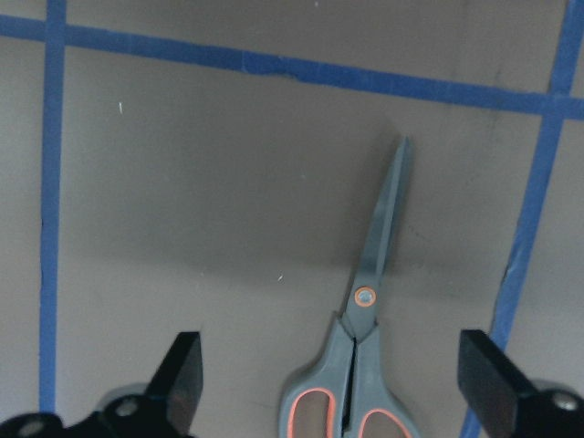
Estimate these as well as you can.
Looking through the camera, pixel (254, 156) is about 20.6 cm away.
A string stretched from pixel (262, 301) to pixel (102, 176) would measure 10.2 cm.
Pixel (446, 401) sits 22.2 cm from the camera.
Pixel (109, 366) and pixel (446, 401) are 18.1 cm apart.
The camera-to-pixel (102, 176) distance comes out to 21.1 cm.
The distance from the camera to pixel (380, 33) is 19.4 cm.
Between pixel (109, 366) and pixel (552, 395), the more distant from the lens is pixel (109, 366).
